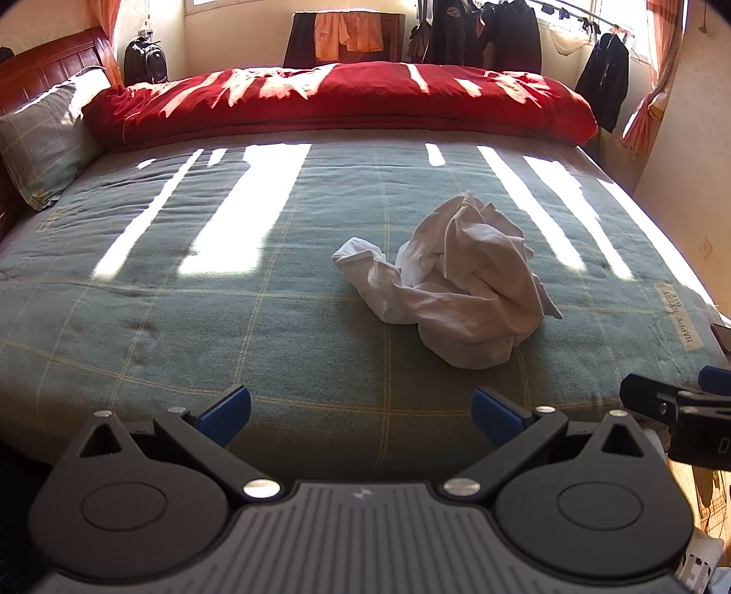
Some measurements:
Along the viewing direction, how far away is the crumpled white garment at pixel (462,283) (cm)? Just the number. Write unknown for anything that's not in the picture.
34.1
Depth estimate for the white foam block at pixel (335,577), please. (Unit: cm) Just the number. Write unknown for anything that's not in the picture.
unknown
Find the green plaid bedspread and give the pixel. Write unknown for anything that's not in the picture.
(182,320)
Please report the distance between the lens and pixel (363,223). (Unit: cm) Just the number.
53.6
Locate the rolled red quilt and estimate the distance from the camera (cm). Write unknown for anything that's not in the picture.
(338,100), 82.8 cm
